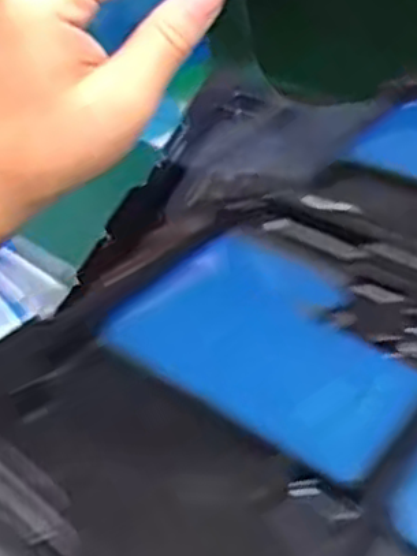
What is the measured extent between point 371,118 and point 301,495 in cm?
17.9

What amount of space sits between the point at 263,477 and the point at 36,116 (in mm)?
142

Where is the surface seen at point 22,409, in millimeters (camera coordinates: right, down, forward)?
(-48, 33, 249)

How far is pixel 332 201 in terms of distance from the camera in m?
0.31

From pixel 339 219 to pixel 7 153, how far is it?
11.6 centimetres

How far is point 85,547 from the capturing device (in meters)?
0.22

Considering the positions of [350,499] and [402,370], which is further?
[402,370]

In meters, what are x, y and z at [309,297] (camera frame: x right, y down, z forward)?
(0.032, 0.006, 0.278)

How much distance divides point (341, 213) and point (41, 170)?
0.10 metres

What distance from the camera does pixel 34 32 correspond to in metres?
0.29

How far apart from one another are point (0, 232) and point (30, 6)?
84 millimetres

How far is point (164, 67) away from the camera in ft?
1.02

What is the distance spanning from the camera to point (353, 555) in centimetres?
21.9

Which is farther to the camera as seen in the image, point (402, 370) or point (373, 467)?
point (402, 370)

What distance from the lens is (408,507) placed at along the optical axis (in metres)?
0.22

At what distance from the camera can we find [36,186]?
314 millimetres

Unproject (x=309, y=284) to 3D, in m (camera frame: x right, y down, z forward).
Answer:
(0.032, 0.002, 0.282)

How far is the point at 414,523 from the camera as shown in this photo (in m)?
0.22

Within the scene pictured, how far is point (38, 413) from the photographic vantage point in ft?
0.82
